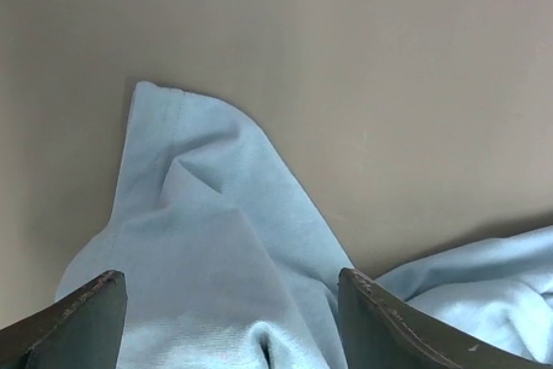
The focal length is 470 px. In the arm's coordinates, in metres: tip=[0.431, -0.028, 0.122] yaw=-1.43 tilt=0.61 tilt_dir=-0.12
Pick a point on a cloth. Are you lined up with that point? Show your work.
Cloth: pixel (233, 365)
Where the gripper would land if lowered vertically: (202, 217)
Offset right in the image ≈ 0.003 m
Offset up in the image ≈ -0.040 m
Image right, in the arm's axes = (cos(yaw), sin(yaw)) = (cos(-1.43), sin(-1.43)) = (0.140, -0.990)
Image up, in the arm's axes = (-sin(yaw), cos(yaw)) = (0.990, 0.140)
Move = offset right × image right + offset up × image up = 0.003 × (0.140, -0.990) + (-0.040) × (0.990, 0.140) = (-0.039, -0.009) m
New position = tip + move = (0.431, -0.028) + (-0.039, -0.009) = (0.392, -0.037) m
Length of the move = √((-0.039)² + (-0.009)²) = 0.040 m
Lined up (within 0.02 m)? 0.040 ≥ 0.02, so no
